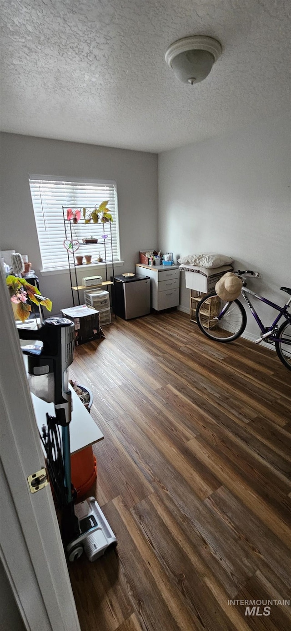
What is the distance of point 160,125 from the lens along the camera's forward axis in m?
2.79

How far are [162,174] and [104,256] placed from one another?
165 cm

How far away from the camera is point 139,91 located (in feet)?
6.54

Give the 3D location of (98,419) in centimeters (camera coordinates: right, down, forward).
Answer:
(-37, 82, 203)

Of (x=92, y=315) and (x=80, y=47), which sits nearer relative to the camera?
(x=80, y=47)

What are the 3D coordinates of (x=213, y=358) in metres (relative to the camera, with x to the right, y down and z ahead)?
(0.76, 0.48, 2.87)

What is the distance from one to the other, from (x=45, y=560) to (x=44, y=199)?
12.0 ft

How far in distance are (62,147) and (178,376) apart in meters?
3.23

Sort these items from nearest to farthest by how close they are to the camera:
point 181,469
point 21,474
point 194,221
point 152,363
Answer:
point 21,474, point 181,469, point 152,363, point 194,221

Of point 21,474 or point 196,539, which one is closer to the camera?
point 21,474

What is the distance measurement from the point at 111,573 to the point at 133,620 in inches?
7.1

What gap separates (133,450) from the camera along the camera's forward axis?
1.74 m

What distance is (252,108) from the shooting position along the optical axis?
238 centimetres

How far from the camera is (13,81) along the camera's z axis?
179 cm

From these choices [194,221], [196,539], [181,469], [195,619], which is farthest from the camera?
[194,221]

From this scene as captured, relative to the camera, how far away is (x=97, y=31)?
1.33 m

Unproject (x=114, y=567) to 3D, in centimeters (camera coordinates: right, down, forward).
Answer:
(-14, 115, 117)

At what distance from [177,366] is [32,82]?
2.64 m

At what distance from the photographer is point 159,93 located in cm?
203

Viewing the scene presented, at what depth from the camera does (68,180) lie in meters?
3.49

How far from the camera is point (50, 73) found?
1.71 metres

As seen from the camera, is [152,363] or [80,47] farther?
[152,363]

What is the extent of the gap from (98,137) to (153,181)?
1296 millimetres
